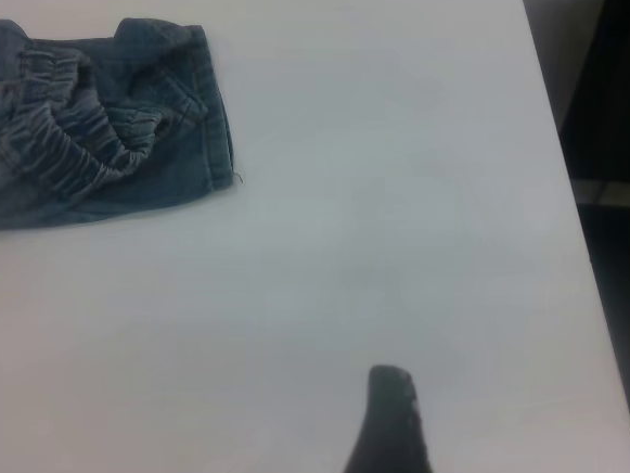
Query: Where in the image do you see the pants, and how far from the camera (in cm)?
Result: (176, 154), 50 centimetres
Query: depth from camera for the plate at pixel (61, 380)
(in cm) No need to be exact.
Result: Can't see any plate.
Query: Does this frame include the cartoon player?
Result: Nope.
